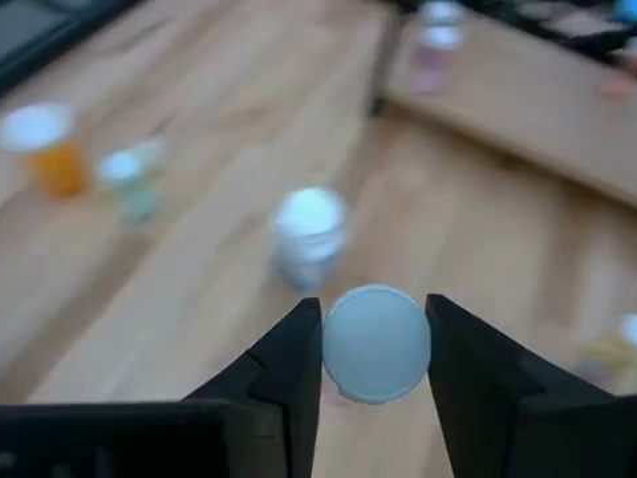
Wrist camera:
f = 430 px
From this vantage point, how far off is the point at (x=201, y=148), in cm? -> About 42.4 centimeters.
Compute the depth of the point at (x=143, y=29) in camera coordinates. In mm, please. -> About 503 millimeters from the camera.
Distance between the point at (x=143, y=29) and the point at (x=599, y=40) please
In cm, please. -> I get 54.6 centimeters.
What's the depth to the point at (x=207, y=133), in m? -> Maybe 0.435 meters.
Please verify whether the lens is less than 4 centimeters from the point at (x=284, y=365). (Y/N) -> N.
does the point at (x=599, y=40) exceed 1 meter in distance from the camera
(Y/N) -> N.
